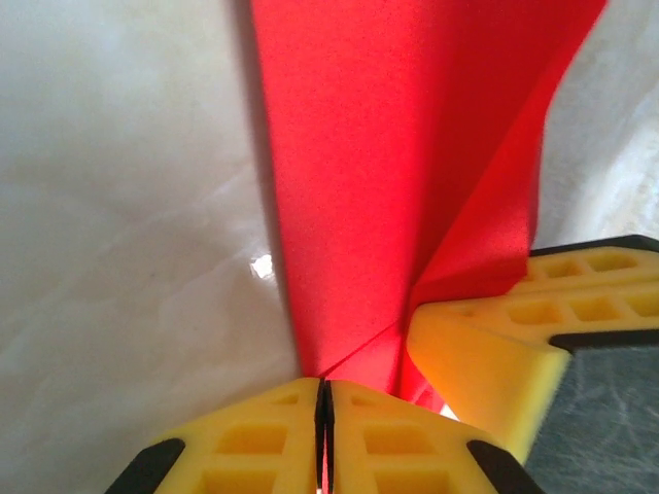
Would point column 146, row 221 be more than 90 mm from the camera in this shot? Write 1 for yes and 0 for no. 0
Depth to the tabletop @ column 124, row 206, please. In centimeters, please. 6.0 cm
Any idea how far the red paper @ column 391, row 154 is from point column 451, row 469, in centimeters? 6.0 cm
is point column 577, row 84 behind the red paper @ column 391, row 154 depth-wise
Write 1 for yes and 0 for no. 1
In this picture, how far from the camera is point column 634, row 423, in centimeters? 7.8 cm
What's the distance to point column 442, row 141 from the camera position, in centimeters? 9.3 cm
